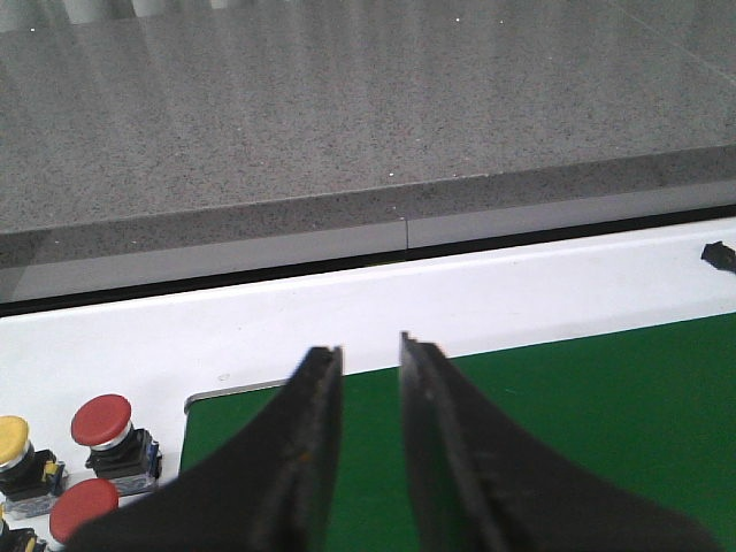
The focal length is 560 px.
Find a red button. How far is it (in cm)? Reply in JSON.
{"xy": [90, 499], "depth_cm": 32.3}
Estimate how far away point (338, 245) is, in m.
0.56
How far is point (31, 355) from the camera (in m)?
0.51
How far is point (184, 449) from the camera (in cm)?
35.2
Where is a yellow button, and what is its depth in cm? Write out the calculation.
Location: (14, 428)
Opposite edges: (14, 416), (14, 458)
Span in pixels = 458 - 416 = 42 px
True span ≈ 2.7 cm
Depth = focal length * true span / span in pixels = 560 * 2.7 / 42 = 36.0 cm
